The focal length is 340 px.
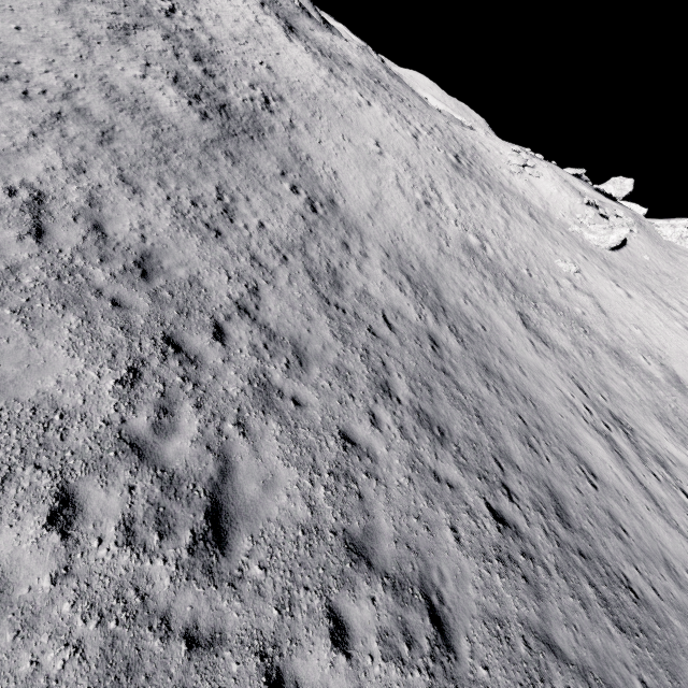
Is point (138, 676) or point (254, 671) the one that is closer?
point (138, 676)

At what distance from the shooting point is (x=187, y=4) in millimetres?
20719

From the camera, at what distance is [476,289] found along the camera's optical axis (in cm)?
1788

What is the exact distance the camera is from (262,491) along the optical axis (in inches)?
230

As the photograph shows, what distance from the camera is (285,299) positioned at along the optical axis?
9680mm

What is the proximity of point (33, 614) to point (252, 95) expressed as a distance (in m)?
21.1

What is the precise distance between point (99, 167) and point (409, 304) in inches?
412

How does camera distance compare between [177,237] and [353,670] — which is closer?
[353,670]

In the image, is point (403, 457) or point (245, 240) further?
point (245, 240)

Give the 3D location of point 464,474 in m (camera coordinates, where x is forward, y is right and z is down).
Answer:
(8.56, 3.01, 3.25)

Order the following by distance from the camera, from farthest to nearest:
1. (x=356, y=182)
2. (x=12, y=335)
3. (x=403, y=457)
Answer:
(x=356, y=182) > (x=403, y=457) > (x=12, y=335)

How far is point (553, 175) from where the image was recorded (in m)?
37.3

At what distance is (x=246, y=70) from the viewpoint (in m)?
19.3

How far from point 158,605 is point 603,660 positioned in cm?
850

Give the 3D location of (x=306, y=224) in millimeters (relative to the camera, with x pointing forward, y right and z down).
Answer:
(13086, -1411, -4560)

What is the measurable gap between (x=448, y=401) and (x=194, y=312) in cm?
745

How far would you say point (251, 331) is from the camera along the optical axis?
8.23 metres

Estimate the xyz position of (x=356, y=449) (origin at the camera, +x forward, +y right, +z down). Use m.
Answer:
(7.42, 0.27, 2.28)

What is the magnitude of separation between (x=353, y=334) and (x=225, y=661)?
7478mm

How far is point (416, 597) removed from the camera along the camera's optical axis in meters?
5.92

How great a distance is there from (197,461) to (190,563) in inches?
57.4

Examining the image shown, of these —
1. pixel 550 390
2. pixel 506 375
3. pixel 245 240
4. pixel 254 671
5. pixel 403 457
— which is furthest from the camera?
pixel 550 390

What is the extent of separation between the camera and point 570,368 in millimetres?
16953
